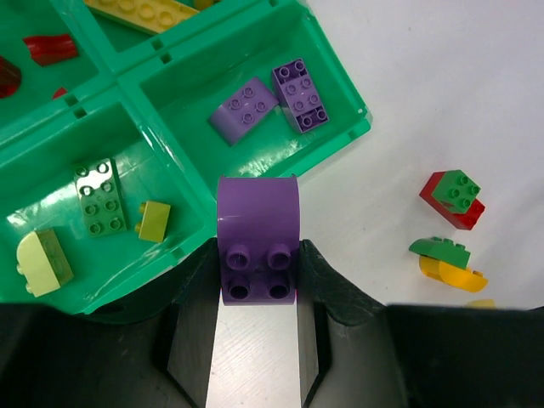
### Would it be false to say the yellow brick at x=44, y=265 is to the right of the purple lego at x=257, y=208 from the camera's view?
yes

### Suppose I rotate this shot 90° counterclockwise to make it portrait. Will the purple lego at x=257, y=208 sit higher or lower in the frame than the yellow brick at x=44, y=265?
higher

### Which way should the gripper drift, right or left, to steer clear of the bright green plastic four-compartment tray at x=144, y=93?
right

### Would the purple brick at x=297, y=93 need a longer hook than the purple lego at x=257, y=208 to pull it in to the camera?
yes

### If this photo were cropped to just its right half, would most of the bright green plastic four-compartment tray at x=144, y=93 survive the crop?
no

